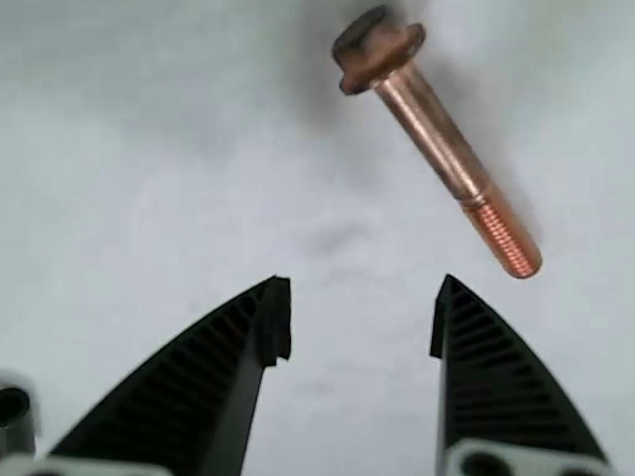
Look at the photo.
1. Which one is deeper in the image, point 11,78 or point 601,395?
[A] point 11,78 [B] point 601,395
[B]
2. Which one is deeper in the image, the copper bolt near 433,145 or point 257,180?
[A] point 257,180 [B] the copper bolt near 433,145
[A]
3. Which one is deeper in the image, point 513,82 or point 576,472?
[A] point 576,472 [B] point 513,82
[B]
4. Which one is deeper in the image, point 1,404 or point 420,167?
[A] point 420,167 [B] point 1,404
[B]
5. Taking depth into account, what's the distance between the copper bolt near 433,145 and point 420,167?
1.1 centimeters
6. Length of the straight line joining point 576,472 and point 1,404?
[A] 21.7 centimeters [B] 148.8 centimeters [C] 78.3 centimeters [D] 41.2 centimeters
[A]
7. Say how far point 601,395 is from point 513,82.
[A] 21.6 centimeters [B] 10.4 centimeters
[B]
